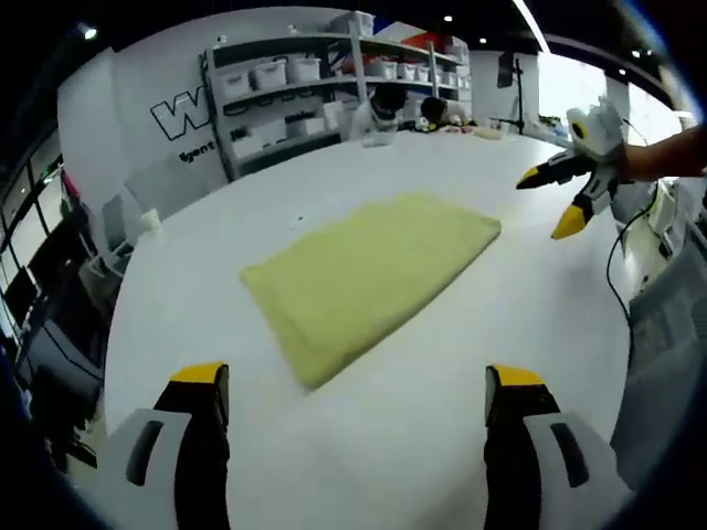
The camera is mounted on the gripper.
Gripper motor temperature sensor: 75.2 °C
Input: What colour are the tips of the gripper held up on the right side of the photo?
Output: The tips of that gripper are yellow.
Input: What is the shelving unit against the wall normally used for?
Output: It is normally used for storing and organising items.
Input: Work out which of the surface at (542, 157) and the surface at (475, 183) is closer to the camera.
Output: the surface at (475, 183)
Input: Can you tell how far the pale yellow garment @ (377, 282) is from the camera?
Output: 27.9 centimeters
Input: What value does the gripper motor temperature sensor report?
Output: The gripper motor temperature sensor reports 75.2 °C.
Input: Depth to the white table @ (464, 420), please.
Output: 14.4 centimeters
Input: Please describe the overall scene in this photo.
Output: A folded piece of fabric lies on a large table in an indoor workspace, with gripper jaws visible at the lower edge of the view. Another gripper device is held up on the right by a person's arm. In the background, shelves hold storage containers and people are near the far side of the table.
